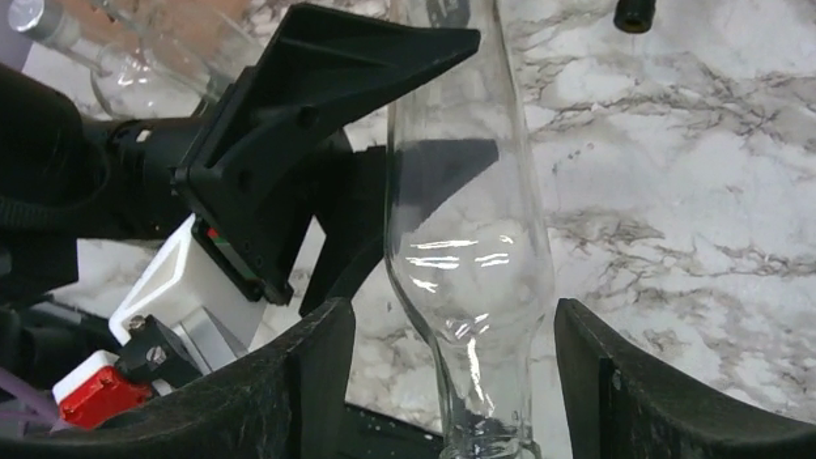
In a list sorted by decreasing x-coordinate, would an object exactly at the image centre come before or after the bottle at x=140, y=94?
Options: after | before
before
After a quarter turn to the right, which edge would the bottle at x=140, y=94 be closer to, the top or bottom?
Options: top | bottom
top
